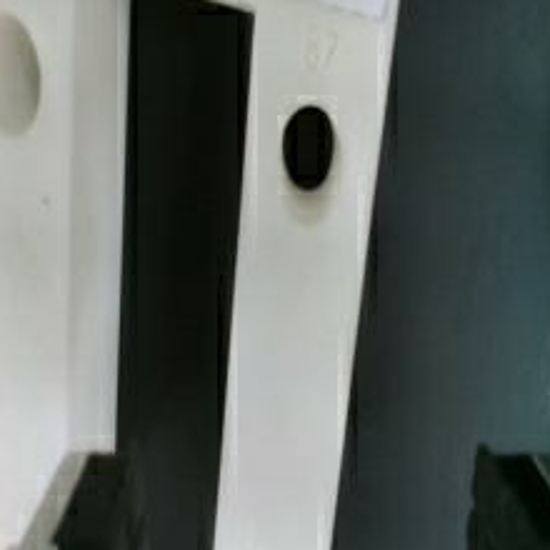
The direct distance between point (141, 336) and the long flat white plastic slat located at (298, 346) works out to 6.1 centimetres.
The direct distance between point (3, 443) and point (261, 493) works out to 7.0 centimetres.
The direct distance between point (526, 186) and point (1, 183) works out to 14.4 centimetres.
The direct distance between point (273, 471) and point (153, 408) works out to 5.2 centimetres.
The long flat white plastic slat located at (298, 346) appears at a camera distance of 9.8 centimetres.
